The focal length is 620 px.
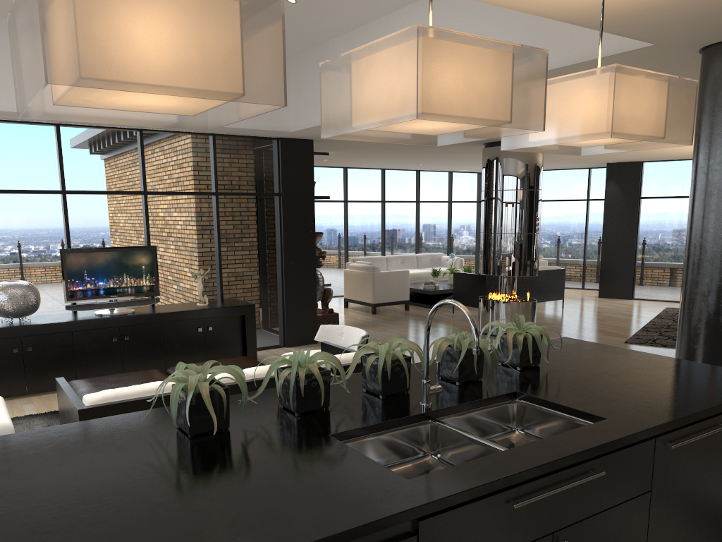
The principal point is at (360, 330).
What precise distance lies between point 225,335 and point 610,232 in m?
8.85

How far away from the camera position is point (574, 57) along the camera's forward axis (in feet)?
13.5

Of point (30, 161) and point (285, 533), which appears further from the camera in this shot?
point (30, 161)

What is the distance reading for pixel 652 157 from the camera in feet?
37.0

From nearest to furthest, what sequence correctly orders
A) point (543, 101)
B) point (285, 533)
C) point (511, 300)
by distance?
point (285, 533)
point (543, 101)
point (511, 300)

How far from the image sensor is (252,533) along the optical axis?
1.41 metres

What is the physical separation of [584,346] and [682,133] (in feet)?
3.97

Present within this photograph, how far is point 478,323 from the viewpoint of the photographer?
30.6 ft

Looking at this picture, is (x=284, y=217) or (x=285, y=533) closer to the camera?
(x=285, y=533)

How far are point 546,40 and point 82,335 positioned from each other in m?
5.07

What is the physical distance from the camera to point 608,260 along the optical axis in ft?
42.0

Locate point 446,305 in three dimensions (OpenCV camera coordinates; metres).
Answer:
(1.66, -0.48, 12.08)

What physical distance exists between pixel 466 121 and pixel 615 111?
0.73 m

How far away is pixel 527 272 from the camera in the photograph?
869 centimetres

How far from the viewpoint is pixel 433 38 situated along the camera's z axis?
176cm

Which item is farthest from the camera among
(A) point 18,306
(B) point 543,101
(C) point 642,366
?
(A) point 18,306

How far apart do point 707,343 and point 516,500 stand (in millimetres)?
2755

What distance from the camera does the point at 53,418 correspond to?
18.1 feet

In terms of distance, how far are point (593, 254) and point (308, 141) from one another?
8549mm

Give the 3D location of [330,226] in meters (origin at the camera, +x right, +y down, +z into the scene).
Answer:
(-0.65, -2.21, 13.20)

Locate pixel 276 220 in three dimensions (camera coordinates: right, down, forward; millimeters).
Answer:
(-1115, -1444, 8166)

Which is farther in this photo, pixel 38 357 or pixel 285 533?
pixel 38 357

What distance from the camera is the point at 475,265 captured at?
15.7 meters
